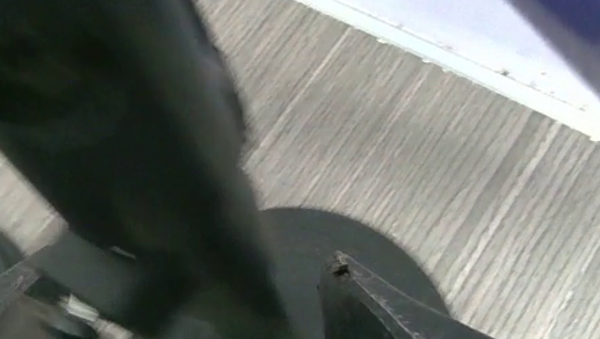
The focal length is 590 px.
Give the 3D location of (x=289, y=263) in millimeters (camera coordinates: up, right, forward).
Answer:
(-34, -4, 214)

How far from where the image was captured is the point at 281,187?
233mm

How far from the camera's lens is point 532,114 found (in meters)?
0.240

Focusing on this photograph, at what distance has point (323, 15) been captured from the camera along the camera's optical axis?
26.8 centimetres

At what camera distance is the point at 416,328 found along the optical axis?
0.319 feet

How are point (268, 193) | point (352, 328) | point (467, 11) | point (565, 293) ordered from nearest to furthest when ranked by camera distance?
point (352, 328), point (565, 293), point (268, 193), point (467, 11)

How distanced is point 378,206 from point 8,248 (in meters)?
0.146

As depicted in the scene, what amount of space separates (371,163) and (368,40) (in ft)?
0.192

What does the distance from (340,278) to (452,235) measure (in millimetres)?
96

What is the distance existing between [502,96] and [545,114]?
16 millimetres

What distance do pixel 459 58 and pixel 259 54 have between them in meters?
0.082

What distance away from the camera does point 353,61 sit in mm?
256

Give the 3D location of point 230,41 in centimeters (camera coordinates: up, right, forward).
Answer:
(5.8, -3.2, 26.5)

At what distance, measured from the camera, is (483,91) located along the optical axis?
246 millimetres

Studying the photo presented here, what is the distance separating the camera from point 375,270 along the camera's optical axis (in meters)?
0.209

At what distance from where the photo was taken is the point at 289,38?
0.865 ft

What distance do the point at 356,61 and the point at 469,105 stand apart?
48 millimetres

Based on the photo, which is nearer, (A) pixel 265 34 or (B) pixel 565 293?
(B) pixel 565 293

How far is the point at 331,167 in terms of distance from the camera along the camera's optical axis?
0.772 feet

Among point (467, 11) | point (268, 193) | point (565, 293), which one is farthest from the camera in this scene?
point (467, 11)

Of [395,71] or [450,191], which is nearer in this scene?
[450,191]

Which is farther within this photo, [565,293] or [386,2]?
[386,2]

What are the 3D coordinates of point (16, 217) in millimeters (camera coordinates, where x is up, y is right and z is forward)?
(-20, -120, 234)
